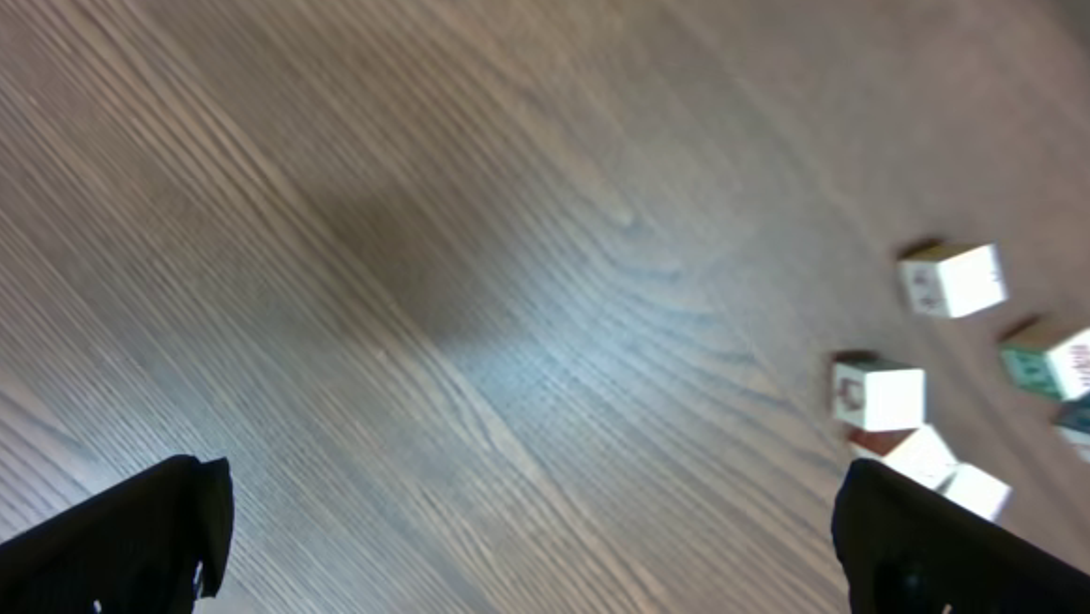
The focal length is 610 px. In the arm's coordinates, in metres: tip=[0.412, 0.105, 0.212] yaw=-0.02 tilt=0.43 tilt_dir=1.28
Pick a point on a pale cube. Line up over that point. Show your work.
Pale cube: pixel (1055, 359)
Going straight down, the gripper lands at: (454, 325)
Error right in the image ≈ 0.317 m
Error up in the image ≈ -0.015 m
Image right, in the arm's axes = (cos(yaw), sin(yaw)) = (cos(-0.02), sin(-0.02)) = (1.000, -0.020)
Image up, in the arm's axes = (-sin(yaw), cos(yaw)) = (0.020, 1.000)
Move = error right × image right + error up × image up = 0.317 × (1.000, -0.020) + (-0.015) × (0.020, 1.000) = (0.317, -0.021) m
New position = tip + move = (0.412, 0.105) + (0.317, -0.021) = (0.729, 0.084) m
Length of the move = √(0.317² + (-0.021)²) = 0.318 m
Lined up before moving (within 0.02 m)? 0.318 ≥ 0.02, so no
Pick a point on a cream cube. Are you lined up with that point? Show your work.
Cream cube: pixel (950, 275)
Going straight down, the gripper lands at: (454, 325)
Error right in the image ≈ 0.253 m
Error up in the image ≈ 0.030 m
Image right, in the arm's axes = (cos(yaw), sin(yaw)) = (cos(-0.02), sin(-0.02)) = (1.000, -0.020)
Image up, in the arm's axes = (-sin(yaw), cos(yaw)) = (0.020, 1.000)
Move = error right × image right + error up × image up = 0.253 × (1.000, -0.020) + 0.030 × (0.020, 1.000) = (0.254, 0.025) m
New position = tip + move = (0.412, 0.105) + (0.254, 0.025) = (0.666, 0.130) m
Length of the move = √(0.254² + 0.025²) = 0.255 m
Lined up (within 0.02 m)? 0.255 ≥ 0.02, so no
